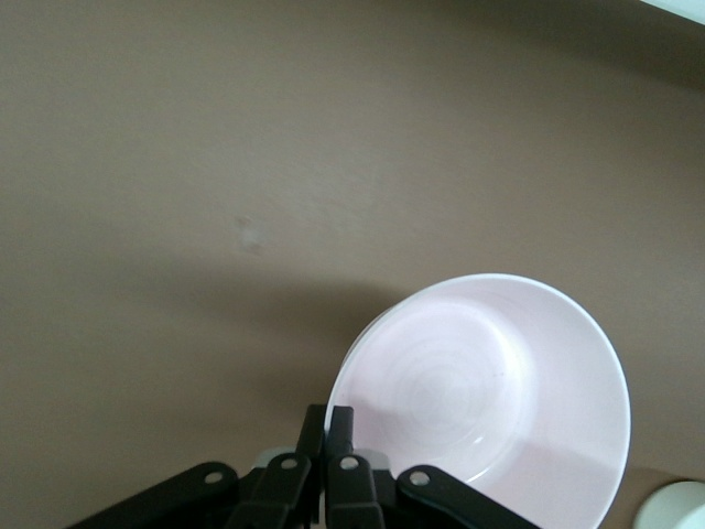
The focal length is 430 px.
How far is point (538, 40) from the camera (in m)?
0.339
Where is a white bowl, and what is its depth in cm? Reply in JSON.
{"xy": [486, 379], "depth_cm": 19.6}
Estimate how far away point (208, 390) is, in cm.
34.2
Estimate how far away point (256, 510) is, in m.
0.090
